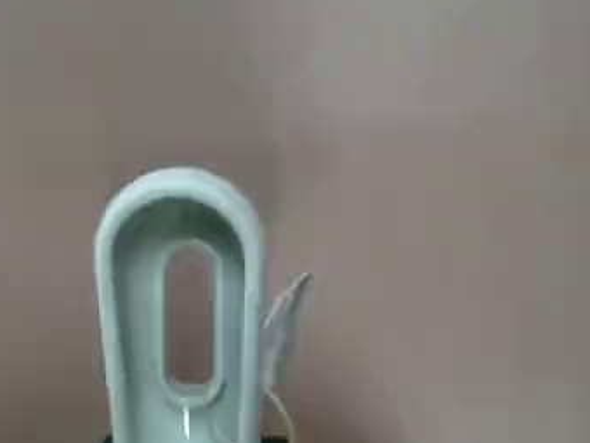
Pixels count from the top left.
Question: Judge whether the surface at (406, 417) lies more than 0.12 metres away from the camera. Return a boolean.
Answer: True

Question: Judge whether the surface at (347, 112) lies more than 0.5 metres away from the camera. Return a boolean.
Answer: False

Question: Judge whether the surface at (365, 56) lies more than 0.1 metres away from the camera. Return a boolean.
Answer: True

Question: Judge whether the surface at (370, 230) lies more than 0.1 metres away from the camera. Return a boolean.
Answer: True

